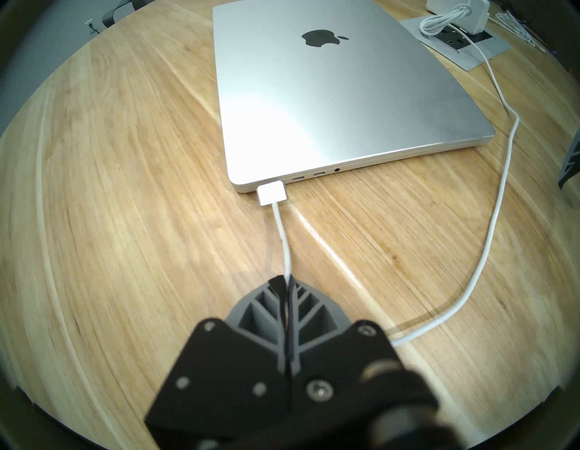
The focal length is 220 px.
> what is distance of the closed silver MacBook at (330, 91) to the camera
170mm.
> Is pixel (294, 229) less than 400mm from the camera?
Yes.
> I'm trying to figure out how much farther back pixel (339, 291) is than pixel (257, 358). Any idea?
71mm.
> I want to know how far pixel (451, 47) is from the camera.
221mm.
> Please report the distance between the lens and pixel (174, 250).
147mm.
